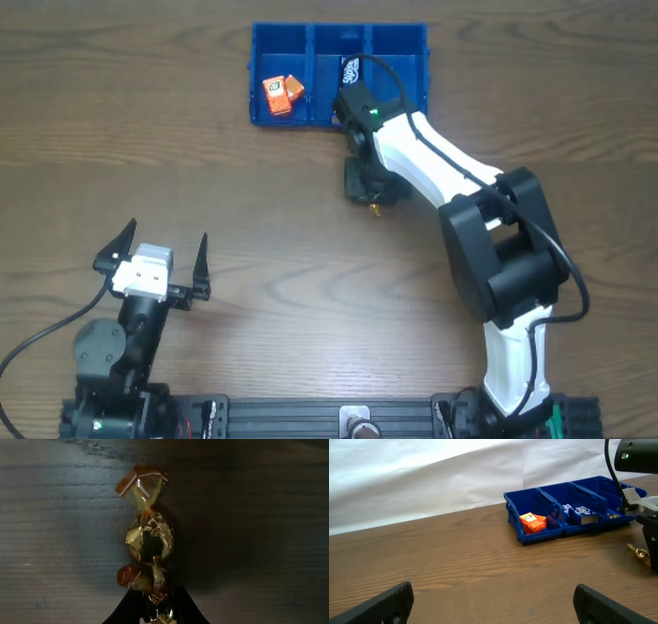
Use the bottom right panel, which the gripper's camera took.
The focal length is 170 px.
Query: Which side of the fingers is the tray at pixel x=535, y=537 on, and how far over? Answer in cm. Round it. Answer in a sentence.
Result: To be in line with the tray at pixel x=535, y=537, the fingertips should slide 9cm to the right.
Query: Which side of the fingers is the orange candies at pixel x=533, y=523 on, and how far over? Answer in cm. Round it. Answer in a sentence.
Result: To be in line with the orange candies at pixel x=533, y=523, the fingertips should slide 8cm to the right.
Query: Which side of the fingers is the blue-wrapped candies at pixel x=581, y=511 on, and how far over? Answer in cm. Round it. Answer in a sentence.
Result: To be in line with the blue-wrapped candies at pixel x=581, y=511, the fingertips should slide 19cm to the right.
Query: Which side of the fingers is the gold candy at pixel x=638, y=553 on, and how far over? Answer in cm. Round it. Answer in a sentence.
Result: To be in line with the gold candy at pixel x=638, y=553, the fingertips should slide 27cm to the right.
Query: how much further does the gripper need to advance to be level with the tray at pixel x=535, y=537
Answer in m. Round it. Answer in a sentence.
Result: Counting only the direction the gripper points, the tray at pixel x=535, y=537 is ahead of the jaw tips by 0.27m.
